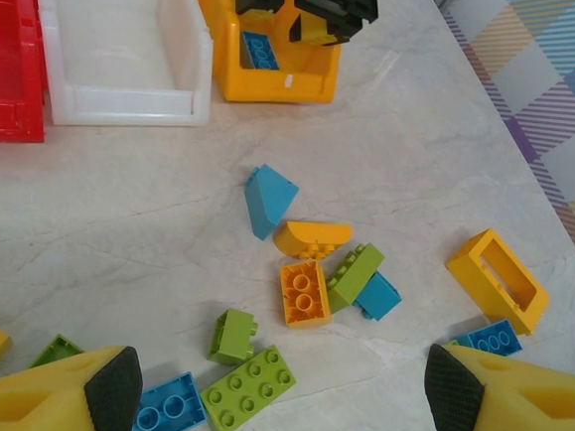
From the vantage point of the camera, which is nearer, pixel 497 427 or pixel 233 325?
pixel 497 427

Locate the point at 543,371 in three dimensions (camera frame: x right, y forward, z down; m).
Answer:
(0.049, 0.074, 0.030)

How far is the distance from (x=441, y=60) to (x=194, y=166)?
49.3 cm

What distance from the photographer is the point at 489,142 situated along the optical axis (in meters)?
0.581

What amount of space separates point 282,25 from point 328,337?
0.326 m

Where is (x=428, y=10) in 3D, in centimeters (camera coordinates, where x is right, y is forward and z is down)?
(25.7, 71.4, -37.4)

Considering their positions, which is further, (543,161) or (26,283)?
(543,161)

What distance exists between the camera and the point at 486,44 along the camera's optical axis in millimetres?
725

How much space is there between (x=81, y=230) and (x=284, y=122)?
23.2 centimetres

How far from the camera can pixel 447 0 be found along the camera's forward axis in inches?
30.38

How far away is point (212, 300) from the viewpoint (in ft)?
0.978

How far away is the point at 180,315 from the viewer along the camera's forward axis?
0.284 meters

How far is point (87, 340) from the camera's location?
0.251 m

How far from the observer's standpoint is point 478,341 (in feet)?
1.202

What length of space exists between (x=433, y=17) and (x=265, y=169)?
564 millimetres

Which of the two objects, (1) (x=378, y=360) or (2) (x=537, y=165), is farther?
(2) (x=537, y=165)

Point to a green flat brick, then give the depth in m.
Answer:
[250,390], 0.260 m

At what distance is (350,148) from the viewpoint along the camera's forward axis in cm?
44.6
